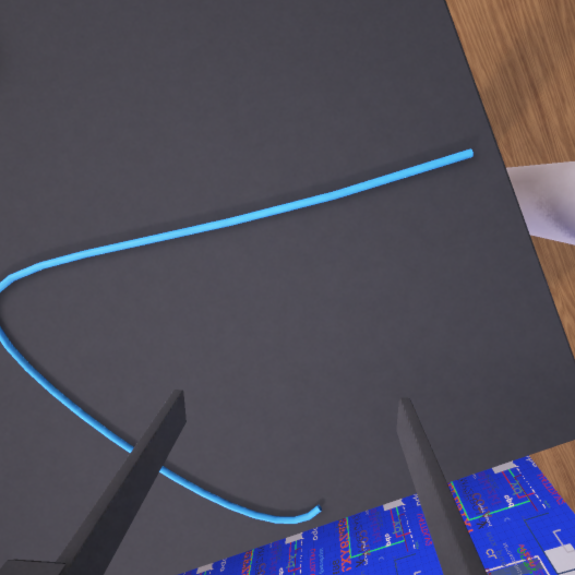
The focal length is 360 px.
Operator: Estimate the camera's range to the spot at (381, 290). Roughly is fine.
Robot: Around 256 mm
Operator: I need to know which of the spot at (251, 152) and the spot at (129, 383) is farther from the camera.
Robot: The spot at (129, 383)
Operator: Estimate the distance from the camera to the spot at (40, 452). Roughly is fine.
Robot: Around 318 mm
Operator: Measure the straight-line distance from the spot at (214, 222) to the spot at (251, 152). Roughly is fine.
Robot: Around 52 mm
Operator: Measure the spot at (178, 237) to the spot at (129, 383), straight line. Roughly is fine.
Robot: Around 128 mm
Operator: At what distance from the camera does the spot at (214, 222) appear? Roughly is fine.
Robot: Around 248 mm
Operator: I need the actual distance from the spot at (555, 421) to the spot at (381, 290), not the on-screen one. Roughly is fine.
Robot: Around 169 mm
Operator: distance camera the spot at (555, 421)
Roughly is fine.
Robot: Around 273 mm
